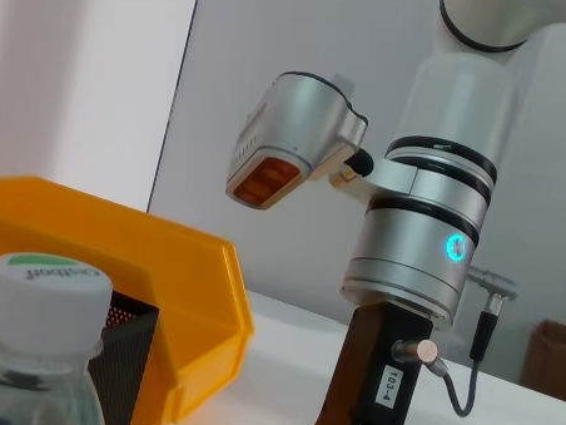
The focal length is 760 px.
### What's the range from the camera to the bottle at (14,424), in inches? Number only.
7.4

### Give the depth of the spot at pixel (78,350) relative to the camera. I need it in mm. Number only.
194

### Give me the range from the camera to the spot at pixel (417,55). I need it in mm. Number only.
871

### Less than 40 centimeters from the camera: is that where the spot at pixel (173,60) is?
No

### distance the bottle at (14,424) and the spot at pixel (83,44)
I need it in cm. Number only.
59.1

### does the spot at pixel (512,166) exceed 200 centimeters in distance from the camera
Yes

